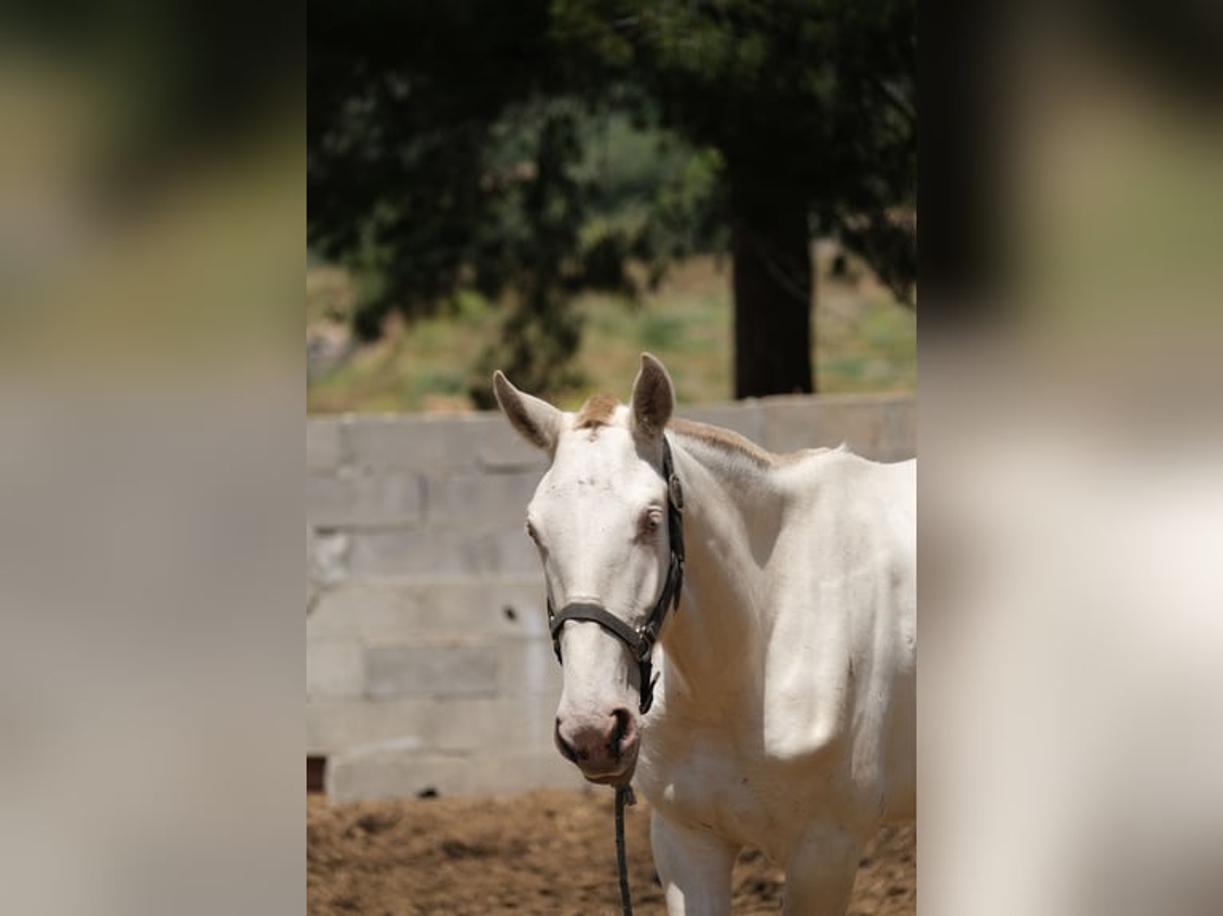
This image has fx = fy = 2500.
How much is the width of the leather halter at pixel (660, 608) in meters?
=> 0.20 m
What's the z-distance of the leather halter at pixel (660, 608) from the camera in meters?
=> 3.80 m
